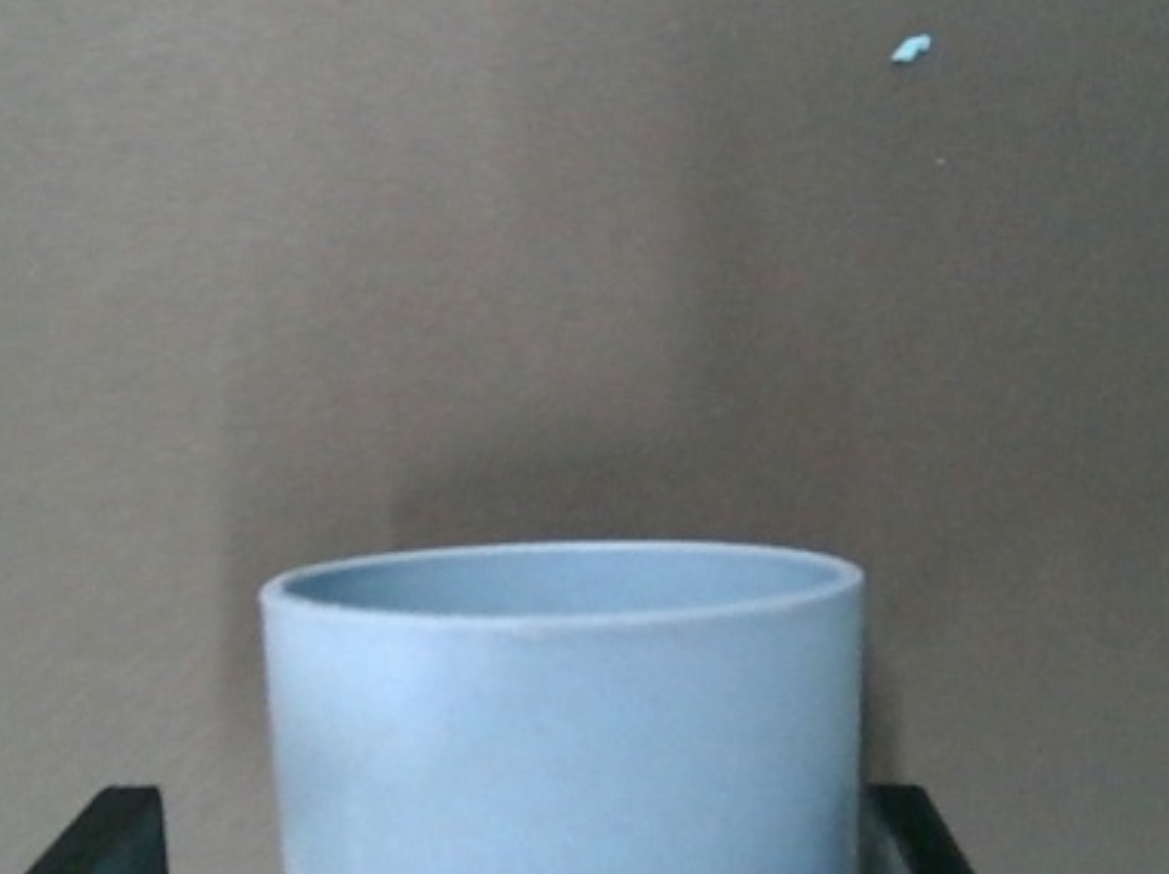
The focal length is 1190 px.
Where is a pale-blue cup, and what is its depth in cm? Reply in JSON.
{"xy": [572, 759], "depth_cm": 12.3}
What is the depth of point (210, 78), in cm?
20.6
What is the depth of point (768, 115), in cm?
20.7
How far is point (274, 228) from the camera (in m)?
0.203
